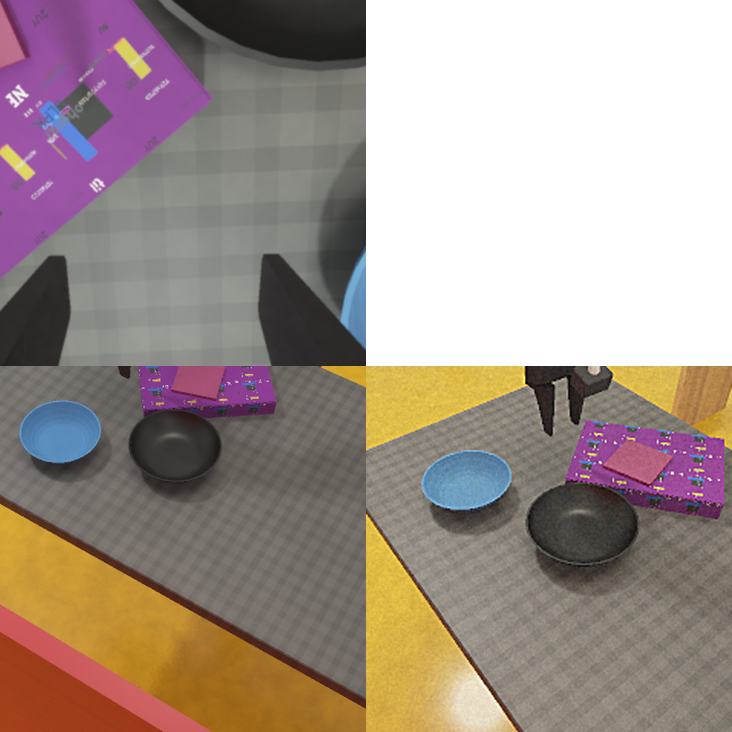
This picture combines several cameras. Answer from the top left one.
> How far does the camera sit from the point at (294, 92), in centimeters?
Somewhere near 18.2 cm.
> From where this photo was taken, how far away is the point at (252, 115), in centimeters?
Depth: 18.4 cm.
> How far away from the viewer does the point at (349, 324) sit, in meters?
Estimated at 0.187 m.
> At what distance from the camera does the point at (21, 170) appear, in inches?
That's 6.0 in.
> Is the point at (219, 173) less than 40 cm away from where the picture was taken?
yes
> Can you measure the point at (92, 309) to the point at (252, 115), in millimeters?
The distance is about 118 mm.
